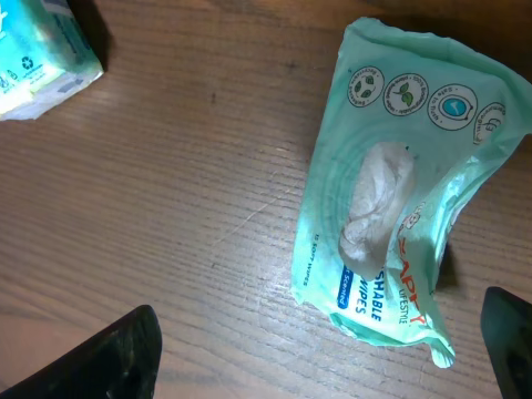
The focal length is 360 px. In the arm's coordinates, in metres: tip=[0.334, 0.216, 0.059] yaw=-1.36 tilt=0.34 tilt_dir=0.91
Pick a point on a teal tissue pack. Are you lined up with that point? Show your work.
Teal tissue pack: pixel (29, 64)
Where the gripper would land: (332, 280)
Offset right in the picture ~ -0.126 m
Offset up in the picture ~ 0.078 m
Picture right, in the arm's axes = (cos(yaw), sin(yaw)) = (cos(-1.36), sin(-1.36)) = (0.209, -0.978)
Picture up, in the arm's axes = (-sin(yaw), cos(yaw)) = (0.978, 0.209)
Move = offset right * picture right + offset up * picture up = -0.126 * (0.209, -0.978) + 0.078 * (0.978, 0.209) = (0.050, 0.140) m
New position = tip + move = (0.334, 0.216) + (0.050, 0.140) = (0.384, 0.356) m
Distance to move = sqrt(0.050**2 + 0.140**2) = 0.149 m
Lined up (within 0.02 m)? 0.149 >= 0.02, so no
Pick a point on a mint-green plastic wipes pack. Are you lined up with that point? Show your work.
Mint-green plastic wipes pack: pixel (432, 110)
Where the gripper would land: (332, 280)
Offset right in the picture ~ 0.030 m
Offset up in the picture ~ 0.058 m
Picture right, in the arm's axes = (cos(yaw), sin(yaw)) = (cos(-1.36), sin(-1.36)) = (0.209, -0.978)
Picture up, in the arm's axes = (-sin(yaw), cos(yaw)) = (0.978, 0.209)
Move = offset right * picture right + offset up * picture up = 0.030 * (0.209, -0.978) + 0.058 * (0.978, 0.209) = (0.063, -0.017) m
New position = tip + move = (0.334, 0.216) + (0.063, -0.017) = (0.397, 0.199) m
Distance to move = sqrt(0.063**2 + (-0.017)**2) = 0.065 m
Lined up (within 0.02 m)? 0.065 >= 0.02, so no
